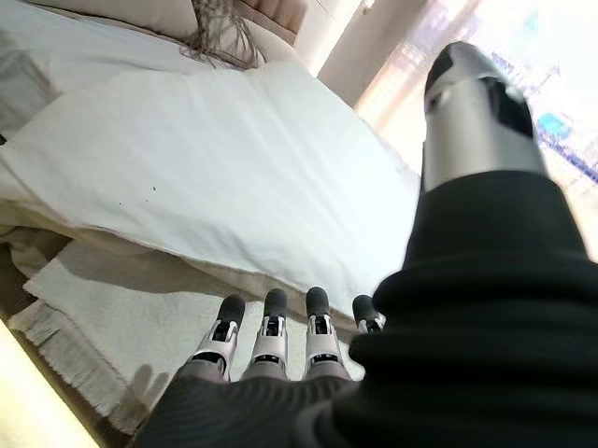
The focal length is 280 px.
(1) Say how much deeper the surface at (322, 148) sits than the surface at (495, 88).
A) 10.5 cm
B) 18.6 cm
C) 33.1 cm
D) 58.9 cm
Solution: D
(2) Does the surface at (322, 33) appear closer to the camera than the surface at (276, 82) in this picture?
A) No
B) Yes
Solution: A
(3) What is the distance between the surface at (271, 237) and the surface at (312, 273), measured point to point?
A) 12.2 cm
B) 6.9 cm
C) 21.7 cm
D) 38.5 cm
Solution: B
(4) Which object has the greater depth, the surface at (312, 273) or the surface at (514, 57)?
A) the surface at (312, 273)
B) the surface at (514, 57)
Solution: B
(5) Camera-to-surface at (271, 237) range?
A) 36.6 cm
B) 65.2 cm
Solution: A
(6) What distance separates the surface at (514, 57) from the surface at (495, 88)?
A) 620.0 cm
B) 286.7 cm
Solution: B
